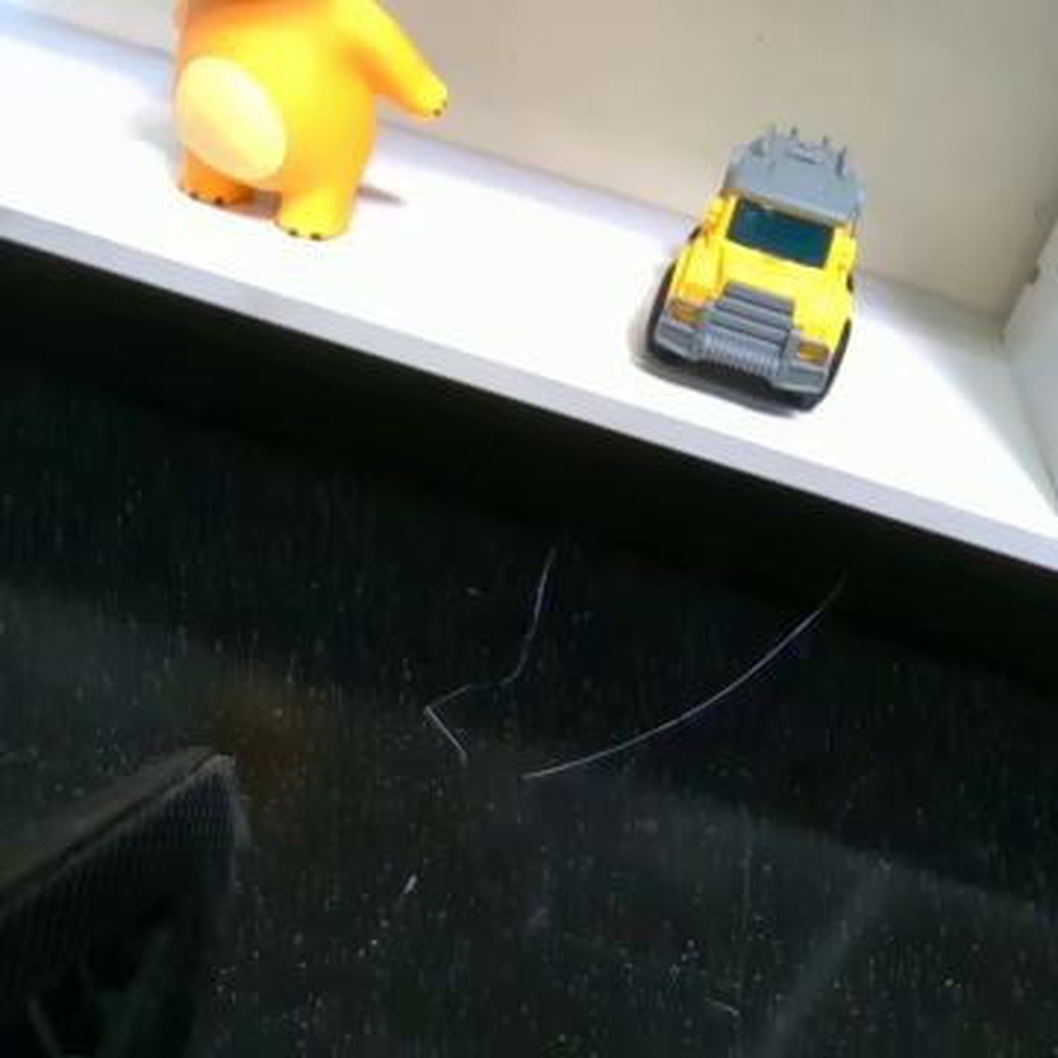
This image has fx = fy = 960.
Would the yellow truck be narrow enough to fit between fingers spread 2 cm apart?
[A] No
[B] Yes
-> A
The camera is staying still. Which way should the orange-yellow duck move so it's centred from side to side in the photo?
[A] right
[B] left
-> A
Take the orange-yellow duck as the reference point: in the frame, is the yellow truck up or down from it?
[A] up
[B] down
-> B
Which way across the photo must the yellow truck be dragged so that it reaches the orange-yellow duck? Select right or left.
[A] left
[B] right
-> A
